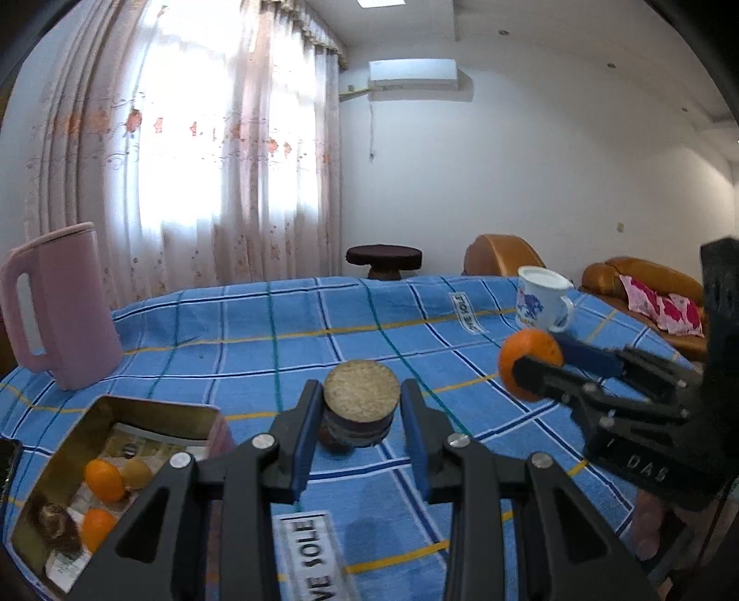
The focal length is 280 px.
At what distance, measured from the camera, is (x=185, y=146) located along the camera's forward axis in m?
0.89

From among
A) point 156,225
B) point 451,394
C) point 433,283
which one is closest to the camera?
point 451,394

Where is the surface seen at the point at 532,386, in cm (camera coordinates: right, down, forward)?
(9.3, 3.8, 12.9)

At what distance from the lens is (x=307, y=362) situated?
34.2 cm

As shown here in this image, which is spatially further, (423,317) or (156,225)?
(156,225)

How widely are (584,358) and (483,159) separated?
2545 millimetres

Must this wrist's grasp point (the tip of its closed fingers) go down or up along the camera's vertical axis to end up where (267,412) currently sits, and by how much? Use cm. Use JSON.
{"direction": "down", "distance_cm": 5.8}

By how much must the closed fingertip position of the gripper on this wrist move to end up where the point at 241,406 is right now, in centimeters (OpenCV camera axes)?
(-12.1, 5.6, 12.7)

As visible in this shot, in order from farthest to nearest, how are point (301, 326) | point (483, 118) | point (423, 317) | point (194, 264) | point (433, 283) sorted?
1. point (483, 118)
2. point (194, 264)
3. point (433, 283)
4. point (423, 317)
5. point (301, 326)

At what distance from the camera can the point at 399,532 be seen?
0.466 ft

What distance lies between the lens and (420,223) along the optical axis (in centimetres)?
242.0

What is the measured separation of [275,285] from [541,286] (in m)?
0.43

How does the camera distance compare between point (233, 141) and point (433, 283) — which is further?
point (233, 141)

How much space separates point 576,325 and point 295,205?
75.22 inches

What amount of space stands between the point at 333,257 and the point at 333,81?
5.515 ft

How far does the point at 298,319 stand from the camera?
41.1cm

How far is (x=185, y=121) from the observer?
831 millimetres

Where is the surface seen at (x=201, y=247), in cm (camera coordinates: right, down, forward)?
(-73.8, -31.9, 112.6)

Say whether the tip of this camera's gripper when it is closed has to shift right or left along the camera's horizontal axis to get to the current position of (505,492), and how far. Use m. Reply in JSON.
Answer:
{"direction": "right", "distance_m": 0.042}

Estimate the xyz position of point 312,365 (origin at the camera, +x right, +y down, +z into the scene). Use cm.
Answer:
(-5.9, 5.9, 33.5)

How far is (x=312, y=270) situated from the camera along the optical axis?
2166 mm

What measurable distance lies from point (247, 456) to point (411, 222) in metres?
2.58

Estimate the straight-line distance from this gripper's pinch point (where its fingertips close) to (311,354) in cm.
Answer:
23.5

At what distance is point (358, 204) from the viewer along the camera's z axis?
2.49 m

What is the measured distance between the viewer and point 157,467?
163 millimetres

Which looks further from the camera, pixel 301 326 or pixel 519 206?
pixel 519 206

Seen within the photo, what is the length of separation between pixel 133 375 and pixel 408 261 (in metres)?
1.99
